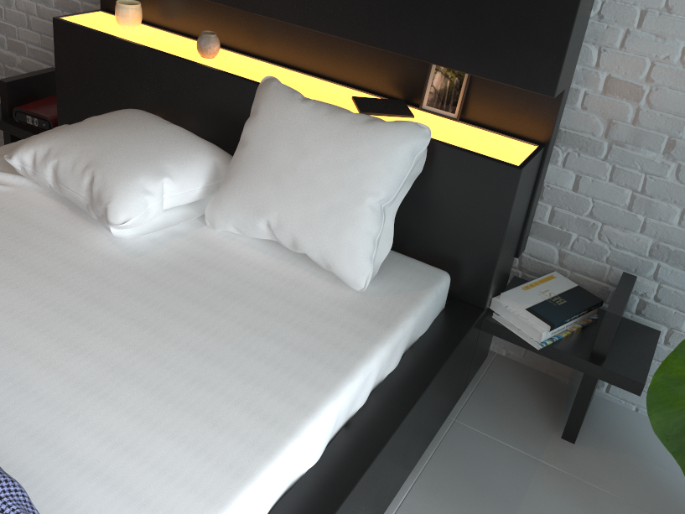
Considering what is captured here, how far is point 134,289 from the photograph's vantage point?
177cm

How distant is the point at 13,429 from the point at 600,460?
5.03 feet

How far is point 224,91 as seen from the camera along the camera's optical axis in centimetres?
222

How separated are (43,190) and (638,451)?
1.86 meters

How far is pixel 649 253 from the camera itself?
6.83ft

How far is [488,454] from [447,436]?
122mm

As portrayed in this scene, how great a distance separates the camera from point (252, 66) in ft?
7.49

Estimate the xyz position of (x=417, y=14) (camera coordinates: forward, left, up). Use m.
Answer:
(1.94, -0.20, 0.65)

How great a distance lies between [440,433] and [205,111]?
119 centimetres

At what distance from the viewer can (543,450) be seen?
2.11 m

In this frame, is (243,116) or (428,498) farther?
(243,116)

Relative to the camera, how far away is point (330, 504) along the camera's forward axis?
144 centimetres

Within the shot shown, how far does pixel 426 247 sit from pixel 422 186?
7.2 inches

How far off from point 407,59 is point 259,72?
0.46m

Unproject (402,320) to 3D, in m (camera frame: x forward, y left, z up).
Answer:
(1.80, -0.14, -0.15)

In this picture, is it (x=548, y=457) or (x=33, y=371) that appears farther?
(x=548, y=457)

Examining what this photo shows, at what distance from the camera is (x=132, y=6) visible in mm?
2403

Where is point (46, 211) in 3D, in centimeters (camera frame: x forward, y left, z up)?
(203, 80, 12)

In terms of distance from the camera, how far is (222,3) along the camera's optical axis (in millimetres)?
2234

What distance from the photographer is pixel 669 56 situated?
1.85 meters

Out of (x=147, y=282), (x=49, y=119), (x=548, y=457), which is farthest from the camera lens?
(x=49, y=119)

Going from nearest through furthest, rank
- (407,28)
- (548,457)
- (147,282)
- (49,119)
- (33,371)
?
(33,371) < (147,282) < (407,28) < (548,457) < (49,119)

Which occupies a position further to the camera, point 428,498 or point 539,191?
point 539,191
